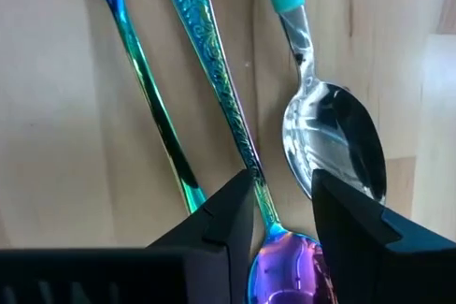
**Question:** How far is the spoon at column 288, row 280 from my fingertips?
**Answer:** 4.4 cm

